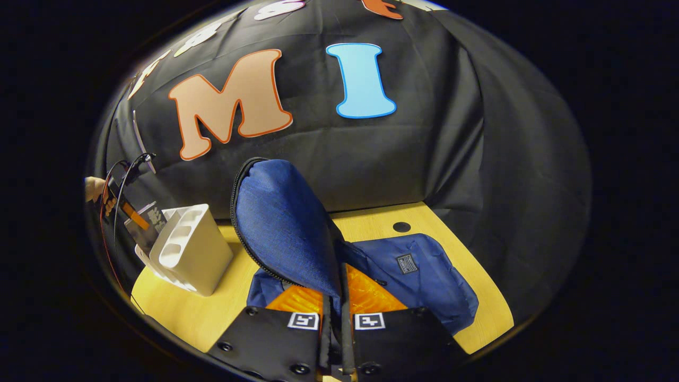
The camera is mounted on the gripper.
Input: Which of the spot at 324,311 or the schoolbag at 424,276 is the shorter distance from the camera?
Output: The spot at 324,311, I think.
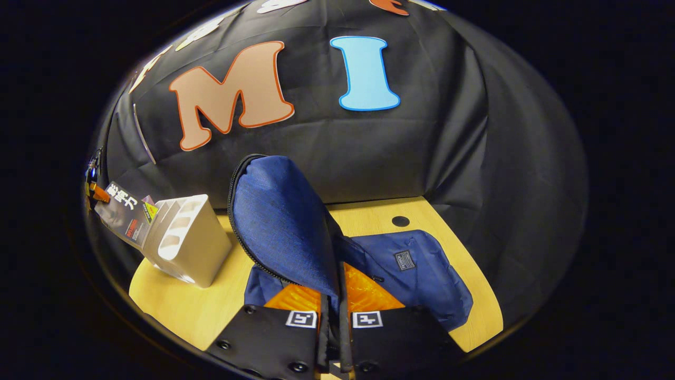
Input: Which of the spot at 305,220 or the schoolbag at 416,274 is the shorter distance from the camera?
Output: The spot at 305,220, I think.
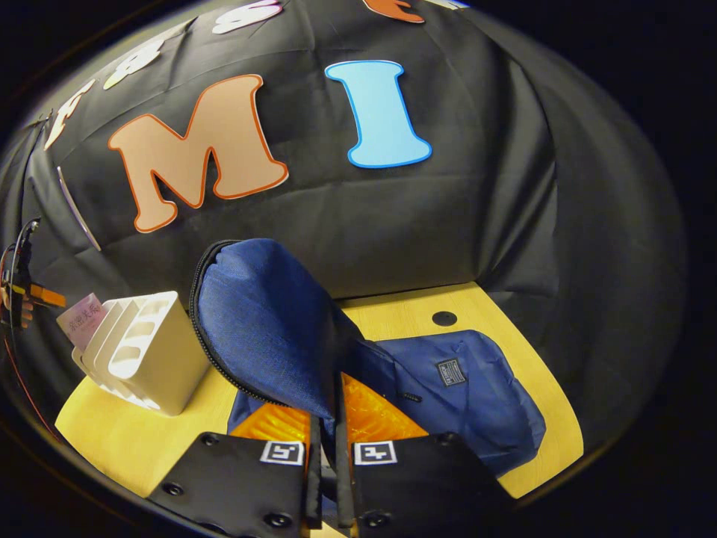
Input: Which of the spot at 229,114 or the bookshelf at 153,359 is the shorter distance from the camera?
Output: The bookshelf at 153,359, I think.
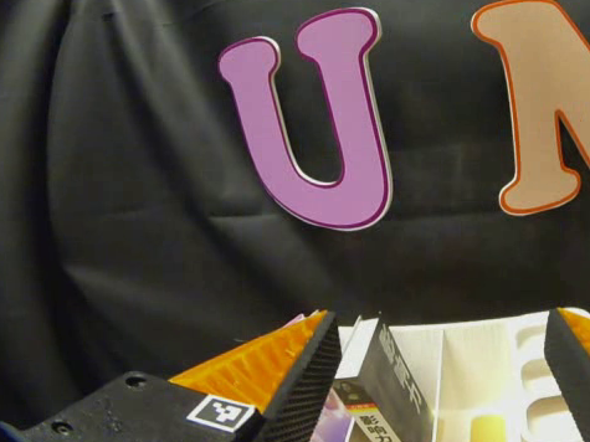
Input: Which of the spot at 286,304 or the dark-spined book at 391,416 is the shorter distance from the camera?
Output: The dark-spined book at 391,416, I think.
